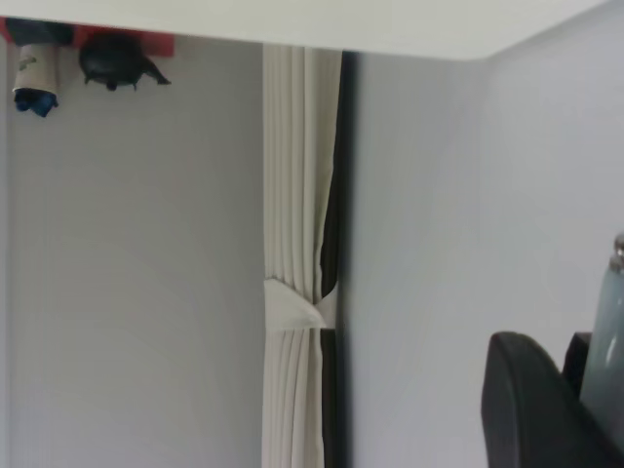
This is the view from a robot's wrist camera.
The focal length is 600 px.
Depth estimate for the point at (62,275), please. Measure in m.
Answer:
Depth: 1.41 m.
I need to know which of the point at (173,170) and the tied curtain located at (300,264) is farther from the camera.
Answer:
My answer is the point at (173,170).
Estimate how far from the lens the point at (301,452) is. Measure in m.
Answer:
It's roughly 1.23 m from the lens.
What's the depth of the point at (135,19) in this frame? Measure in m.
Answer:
The point at (135,19) sits about 0.57 m away.
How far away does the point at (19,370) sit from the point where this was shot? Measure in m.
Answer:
Roughly 1.40 m from the viewpoint.
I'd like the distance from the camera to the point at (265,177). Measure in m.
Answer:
1.28 m.
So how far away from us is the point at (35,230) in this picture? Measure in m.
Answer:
1.39 m.
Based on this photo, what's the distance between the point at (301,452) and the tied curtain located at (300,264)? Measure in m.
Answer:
Estimated: 0.39 m.
